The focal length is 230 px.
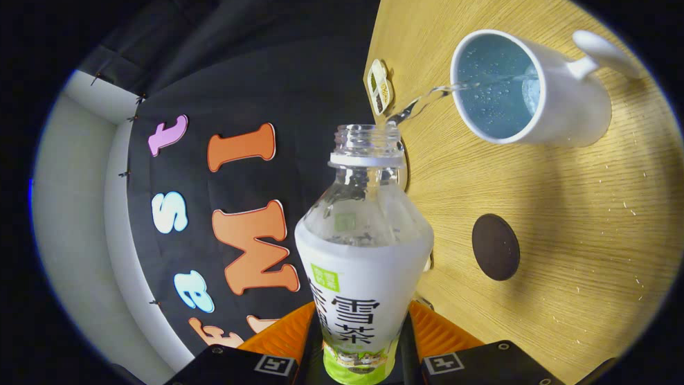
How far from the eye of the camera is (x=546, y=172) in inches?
6.18

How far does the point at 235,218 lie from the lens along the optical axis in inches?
30.36

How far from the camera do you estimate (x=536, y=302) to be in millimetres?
162

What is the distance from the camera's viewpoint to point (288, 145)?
0.812m

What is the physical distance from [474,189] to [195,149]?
3.363 ft

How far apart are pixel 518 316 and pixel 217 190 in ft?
3.186

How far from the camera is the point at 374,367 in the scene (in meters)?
0.107

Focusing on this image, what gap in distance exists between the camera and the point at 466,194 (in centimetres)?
32.2

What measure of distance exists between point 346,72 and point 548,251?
0.970 meters

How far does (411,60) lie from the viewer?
0.377 metres

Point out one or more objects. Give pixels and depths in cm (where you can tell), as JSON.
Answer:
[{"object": "clear plastic bottle", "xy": [362, 251]}, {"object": "wood-grain tabletop", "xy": [577, 224]}, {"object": "white mug", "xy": [525, 88], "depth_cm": 12.4}, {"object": "thin stream", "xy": [428, 96], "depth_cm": 36.6}]

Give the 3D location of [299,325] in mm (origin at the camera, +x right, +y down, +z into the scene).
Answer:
(-26, 83, 104)

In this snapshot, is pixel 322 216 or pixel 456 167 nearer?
pixel 322 216

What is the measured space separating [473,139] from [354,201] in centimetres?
27.7

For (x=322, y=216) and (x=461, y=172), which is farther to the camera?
(x=461, y=172)

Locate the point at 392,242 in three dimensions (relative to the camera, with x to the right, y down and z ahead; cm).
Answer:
(1.8, 2.0, 7.6)

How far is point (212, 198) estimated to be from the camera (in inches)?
31.34

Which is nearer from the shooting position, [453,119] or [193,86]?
[453,119]
